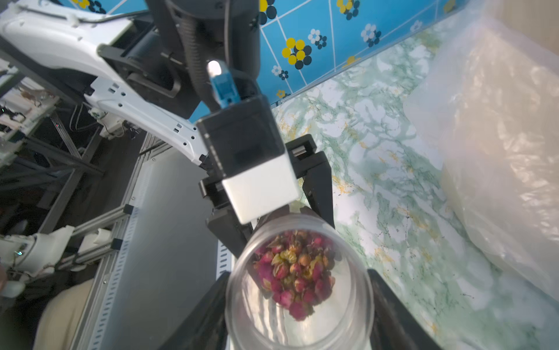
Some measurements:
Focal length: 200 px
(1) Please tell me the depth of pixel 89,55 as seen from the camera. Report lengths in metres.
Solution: 0.196 metres
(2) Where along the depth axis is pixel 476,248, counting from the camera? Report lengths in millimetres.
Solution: 287 millimetres
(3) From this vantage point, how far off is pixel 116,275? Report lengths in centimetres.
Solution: 54.2 centimetres
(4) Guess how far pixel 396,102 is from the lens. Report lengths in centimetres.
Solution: 45.3 centimetres
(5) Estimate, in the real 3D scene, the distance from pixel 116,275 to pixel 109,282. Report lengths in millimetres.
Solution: 25 millimetres
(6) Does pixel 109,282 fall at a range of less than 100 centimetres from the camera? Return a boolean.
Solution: true
